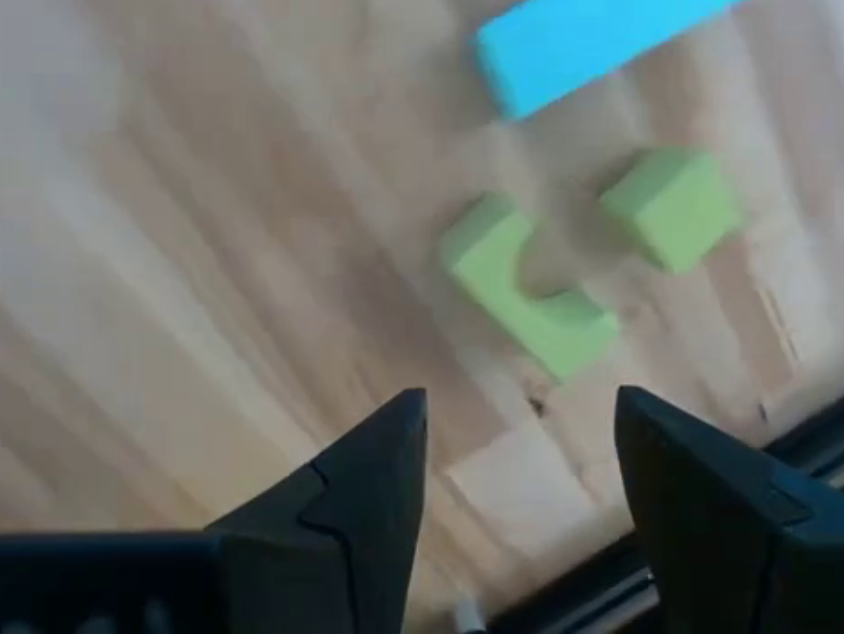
Distance from the claw tips to the lime green block at [562, 327] is estimated at 3.7 in.
